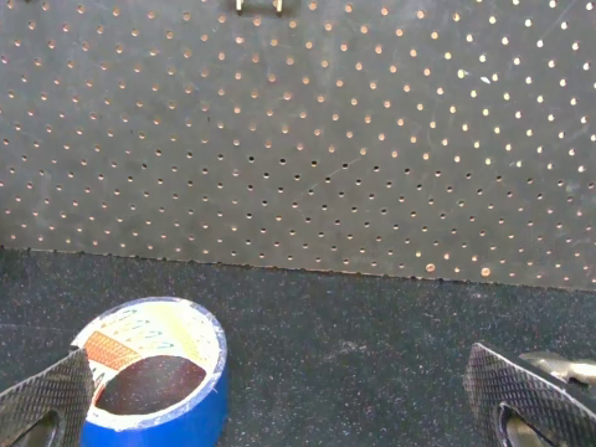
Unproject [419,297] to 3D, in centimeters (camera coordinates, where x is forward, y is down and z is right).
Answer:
(36.2, 6.5, 10.6)

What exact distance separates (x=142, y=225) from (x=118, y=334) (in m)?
0.135

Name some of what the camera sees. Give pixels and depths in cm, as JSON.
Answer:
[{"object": "blue tape roll", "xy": [153, 380], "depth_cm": 26.3}]

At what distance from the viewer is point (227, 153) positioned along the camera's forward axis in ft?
1.094

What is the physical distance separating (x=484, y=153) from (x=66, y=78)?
335 mm

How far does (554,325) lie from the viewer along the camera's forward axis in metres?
0.343

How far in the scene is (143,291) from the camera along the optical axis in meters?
0.338

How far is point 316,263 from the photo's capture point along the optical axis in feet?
1.240

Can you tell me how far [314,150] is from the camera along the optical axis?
33.1 centimetres

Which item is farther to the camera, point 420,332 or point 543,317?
point 543,317

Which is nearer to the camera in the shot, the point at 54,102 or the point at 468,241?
the point at 54,102

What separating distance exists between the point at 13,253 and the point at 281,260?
0.825 feet

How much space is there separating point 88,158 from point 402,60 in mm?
264

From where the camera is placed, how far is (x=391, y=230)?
36.1 centimetres

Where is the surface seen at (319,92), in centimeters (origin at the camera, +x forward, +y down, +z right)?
(31.2, -10.0, 1.6)

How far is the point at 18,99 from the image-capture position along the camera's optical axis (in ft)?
1.037

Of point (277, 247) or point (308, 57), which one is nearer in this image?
point (308, 57)

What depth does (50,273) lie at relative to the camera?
34.7 cm
